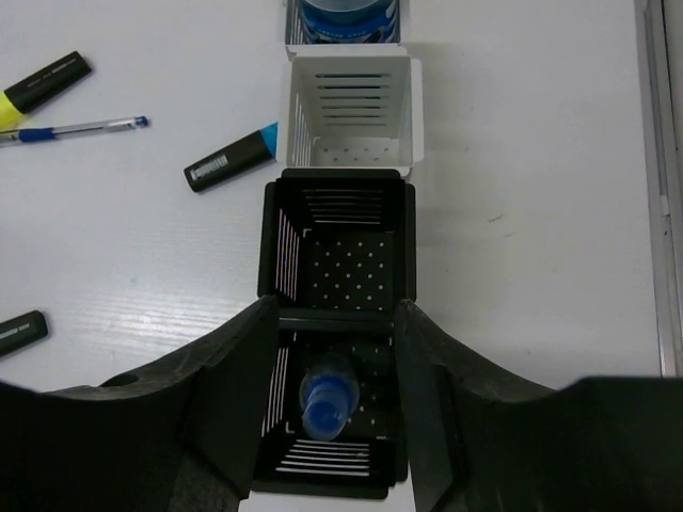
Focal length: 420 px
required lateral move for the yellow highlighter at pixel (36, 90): left
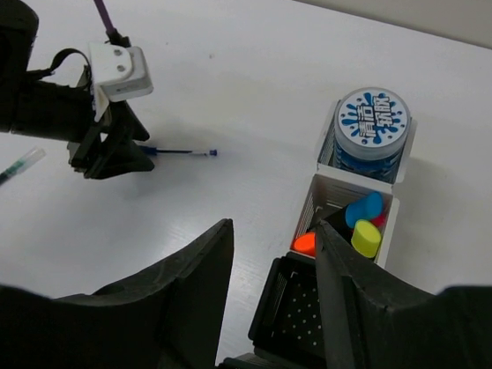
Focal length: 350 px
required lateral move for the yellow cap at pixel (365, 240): right
